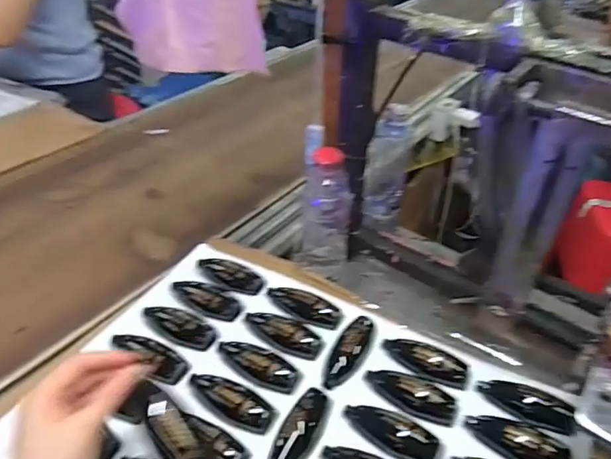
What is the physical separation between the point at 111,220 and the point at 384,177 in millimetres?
507

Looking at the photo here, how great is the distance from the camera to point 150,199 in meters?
0.946

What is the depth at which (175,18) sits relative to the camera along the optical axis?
0.507 metres

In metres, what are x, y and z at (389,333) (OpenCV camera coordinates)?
(0.106, 0.128, 0.599)

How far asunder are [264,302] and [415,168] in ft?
3.197

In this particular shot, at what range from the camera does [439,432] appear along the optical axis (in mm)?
507

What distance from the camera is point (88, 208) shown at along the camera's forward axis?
92.4cm

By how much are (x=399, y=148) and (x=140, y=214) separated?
50.6 cm

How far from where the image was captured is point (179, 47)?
52.2 centimetres

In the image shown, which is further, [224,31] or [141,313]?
[141,313]

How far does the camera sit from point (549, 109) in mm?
389

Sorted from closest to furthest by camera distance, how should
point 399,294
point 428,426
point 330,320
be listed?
point 428,426
point 330,320
point 399,294

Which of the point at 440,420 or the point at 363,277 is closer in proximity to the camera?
the point at 440,420

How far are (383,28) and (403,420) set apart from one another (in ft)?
1.345

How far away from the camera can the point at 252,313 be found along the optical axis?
2.046 ft

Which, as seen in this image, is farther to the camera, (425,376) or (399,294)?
(399,294)

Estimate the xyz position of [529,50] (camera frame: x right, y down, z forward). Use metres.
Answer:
(0.203, -0.161, 0.421)

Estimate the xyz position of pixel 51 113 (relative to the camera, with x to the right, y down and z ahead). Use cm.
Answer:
(-57.6, -26.7, 115.8)

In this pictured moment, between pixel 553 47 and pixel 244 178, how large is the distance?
0.663 m

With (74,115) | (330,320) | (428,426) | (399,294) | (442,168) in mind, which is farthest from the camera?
(442,168)

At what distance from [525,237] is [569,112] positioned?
16.6cm

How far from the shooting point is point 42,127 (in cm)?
113.1

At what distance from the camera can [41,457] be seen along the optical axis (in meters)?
0.338
